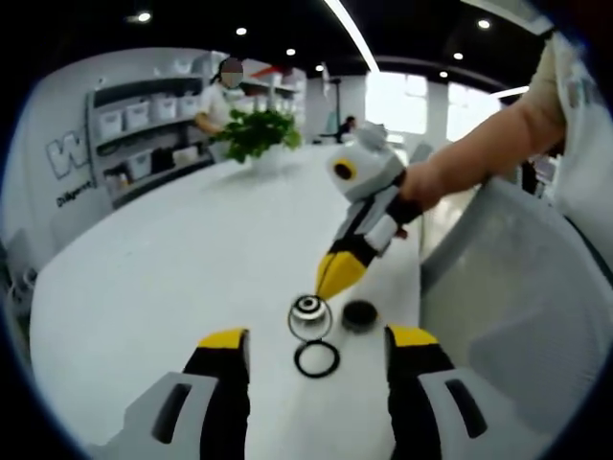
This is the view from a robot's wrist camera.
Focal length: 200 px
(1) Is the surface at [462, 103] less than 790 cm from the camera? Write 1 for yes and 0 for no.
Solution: 1
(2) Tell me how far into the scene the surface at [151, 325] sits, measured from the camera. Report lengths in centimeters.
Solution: 20.3 cm
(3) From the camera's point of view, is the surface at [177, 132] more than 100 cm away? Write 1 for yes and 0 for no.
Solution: 1
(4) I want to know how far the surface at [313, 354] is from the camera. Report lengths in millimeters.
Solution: 191 mm
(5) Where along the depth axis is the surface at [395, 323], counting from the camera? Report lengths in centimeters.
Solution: 21.7 cm
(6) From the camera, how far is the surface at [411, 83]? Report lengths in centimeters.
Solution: 348.4 cm
